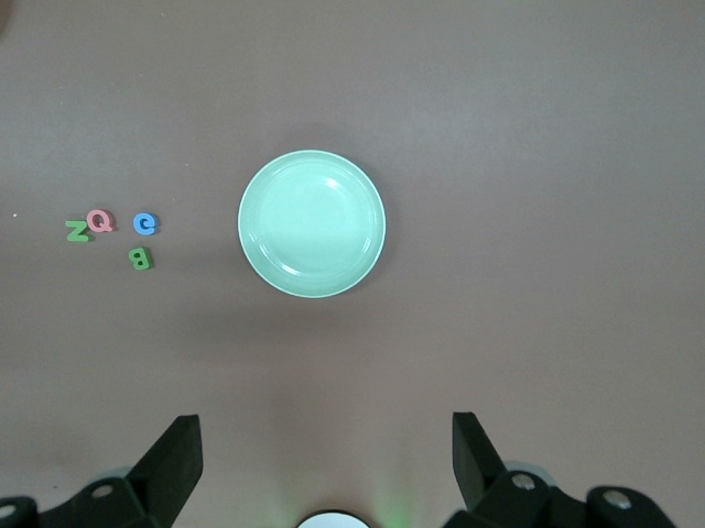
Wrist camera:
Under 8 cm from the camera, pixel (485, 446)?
no
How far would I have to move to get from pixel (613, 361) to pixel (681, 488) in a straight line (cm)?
24.1
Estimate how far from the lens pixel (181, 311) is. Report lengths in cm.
62.7
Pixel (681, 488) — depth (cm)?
64.9
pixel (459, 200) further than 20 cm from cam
yes
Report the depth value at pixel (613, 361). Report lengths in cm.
61.5
